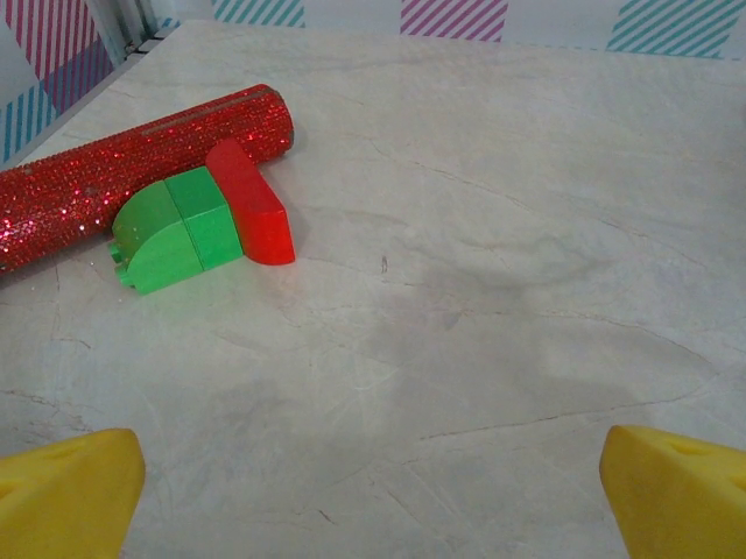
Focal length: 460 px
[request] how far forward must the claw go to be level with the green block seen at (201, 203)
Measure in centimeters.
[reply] The green block seen at (201, 203) lies ahead of the gripper tips, along the gripper axis, by 11.8 cm.
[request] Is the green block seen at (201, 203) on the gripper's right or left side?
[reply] The lateral correction needed for the green block seen at (201, 203) is to the left.
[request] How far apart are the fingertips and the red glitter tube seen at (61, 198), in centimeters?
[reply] The distance from the fingertips to the red glitter tube seen at (61, 198) is 17.7 cm.
